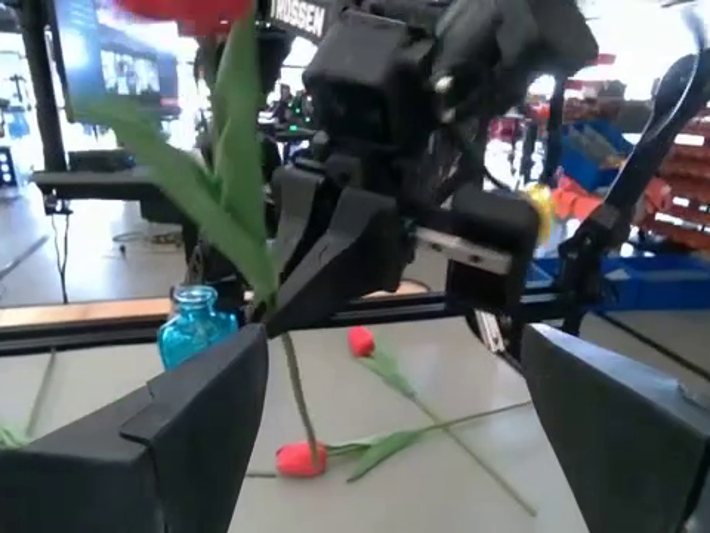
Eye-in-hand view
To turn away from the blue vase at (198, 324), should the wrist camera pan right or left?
right
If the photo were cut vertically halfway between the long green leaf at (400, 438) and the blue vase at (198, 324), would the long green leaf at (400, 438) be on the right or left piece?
right
